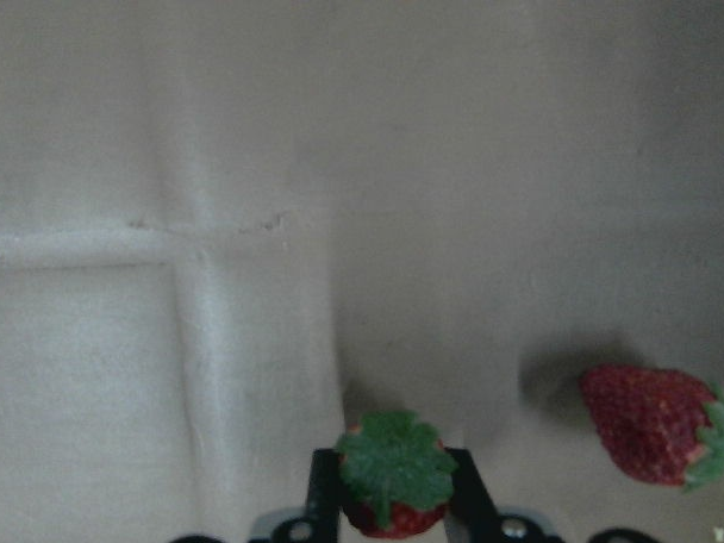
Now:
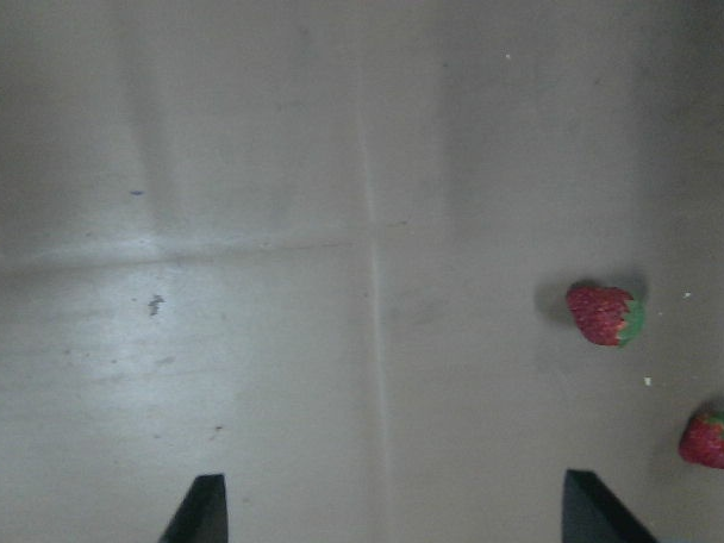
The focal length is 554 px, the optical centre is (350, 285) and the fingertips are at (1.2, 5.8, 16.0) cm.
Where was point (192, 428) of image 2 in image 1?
out of view
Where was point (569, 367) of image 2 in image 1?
[580, 506]
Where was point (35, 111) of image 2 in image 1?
out of view
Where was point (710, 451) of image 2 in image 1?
out of view
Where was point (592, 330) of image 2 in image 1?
[635, 457]
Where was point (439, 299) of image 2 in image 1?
[341, 376]
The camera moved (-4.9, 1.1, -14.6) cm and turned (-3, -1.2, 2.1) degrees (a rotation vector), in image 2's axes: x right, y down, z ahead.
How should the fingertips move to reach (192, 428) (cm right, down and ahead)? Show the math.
Same point in image 1: out of view, so can't triangulate
Depth ≈ 32.8 cm
Right of the camera = (x - centre x) · depth / focal length = (192 - 350) · 32.8 / 554 = -9.4 cm
Down from the camera = (y - centre y) · depth / focal length = (428 - 285) · 32.8 / 554 = 8.5 cm
From the fingertips = (right, down, depth) - fingertips = (-9.4, 8.5, 32.8) - (1.2, 5.8, 16.0) = (-10.6, 2.7, 16.8) cm
Is that point where the fingertips would close? no
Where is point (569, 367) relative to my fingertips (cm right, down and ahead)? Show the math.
Same point in image 1: (580, 506)
Lens distortion: small
With the camera's turn undone = (580, 506) rotated by (3, 1.2, -2.1) degrees = (597, 466)
Disparity in y = 466 - 367 = 99 px
Pixels from centre = 466 - 285 = 181 px
Depth = (focal length · move down - pixels from centre · move ahead) / disparity = (554 · 1.1 - 181 · (-14.6)) / 99 = (609.4 - (-2642.6)) / 99 = 3252 / 99 = 32.8 cm
Right of the camera = (x - centre x) · depth / focal length = (569 - 350) · 32.8 / 554 = 13.0 cm
Down from the camera = (y - centre y) · depth / focal length = (367 - 285) · 32.8 / 554 = 4.9 cm
From the fingertips = (right, down, depth) - fingertips = (13.0, 4.9, 32.8) - (1.2, 5.8, 16.0) = (11.8, -0.9, 16.8) cm
Is that point where the fingertips would close? no
